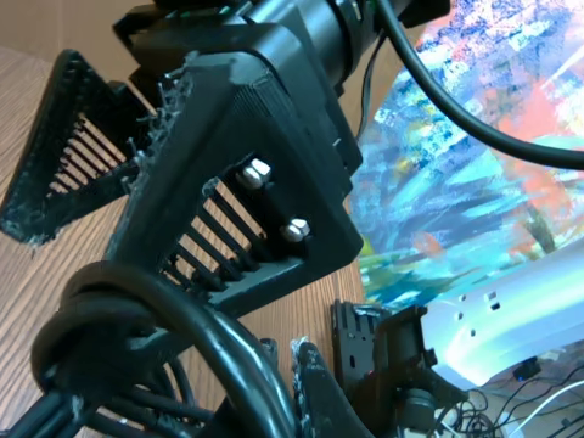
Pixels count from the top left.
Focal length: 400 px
> I'd like to know which is nearer the camera: the spot at x=582, y=218 or the spot at x=265, y=320. Reply in plain English.
That would be the spot at x=265, y=320.
> Is it more than 12 cm from the camera to the spot at x=232, y=76?
No.
> depth from camera for the spot at x=292, y=203
Reply in plain English.
Looks like 10.2 cm.
> How far from the camera would you say the spot at x=469, y=100 is? Reply in plain English.
79.7 cm, roughly.
> So how far away from us is the spot at x=291, y=192 in this picture? Reply in plain English.
I'd say 10.0 cm.
